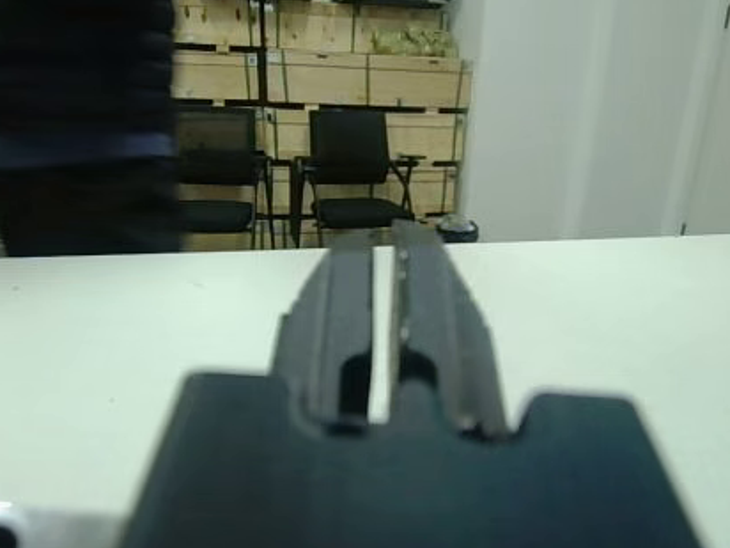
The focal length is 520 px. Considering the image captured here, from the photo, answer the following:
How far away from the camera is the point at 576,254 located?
0.644 metres

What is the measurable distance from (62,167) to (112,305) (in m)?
0.347

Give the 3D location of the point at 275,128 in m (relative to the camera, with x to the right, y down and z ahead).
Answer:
(-0.422, -0.687, 2.496)

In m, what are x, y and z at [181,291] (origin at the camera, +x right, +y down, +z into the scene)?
(-0.177, 0.017, 0.509)

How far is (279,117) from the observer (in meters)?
2.476

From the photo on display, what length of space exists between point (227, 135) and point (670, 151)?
2.187 metres

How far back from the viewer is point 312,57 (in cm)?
245.7

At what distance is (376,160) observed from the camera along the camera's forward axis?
247.3 centimetres

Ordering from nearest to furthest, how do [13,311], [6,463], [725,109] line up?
[6,463]
[13,311]
[725,109]

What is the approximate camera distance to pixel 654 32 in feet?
8.043

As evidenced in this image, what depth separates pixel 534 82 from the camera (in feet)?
8.139

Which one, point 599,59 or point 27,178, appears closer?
point 27,178

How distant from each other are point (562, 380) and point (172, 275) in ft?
1.307

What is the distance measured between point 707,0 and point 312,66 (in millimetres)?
1869

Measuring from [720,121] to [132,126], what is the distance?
264.6 cm

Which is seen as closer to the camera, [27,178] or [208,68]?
[27,178]

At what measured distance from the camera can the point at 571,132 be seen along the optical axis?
257.3 cm

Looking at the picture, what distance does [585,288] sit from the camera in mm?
529

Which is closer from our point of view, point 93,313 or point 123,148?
point 93,313

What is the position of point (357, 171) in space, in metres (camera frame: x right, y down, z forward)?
(-0.037, -0.482, 2.465)

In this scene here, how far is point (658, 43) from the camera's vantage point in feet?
8.096

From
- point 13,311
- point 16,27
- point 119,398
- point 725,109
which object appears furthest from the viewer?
point 725,109

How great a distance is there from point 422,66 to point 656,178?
1.337 m
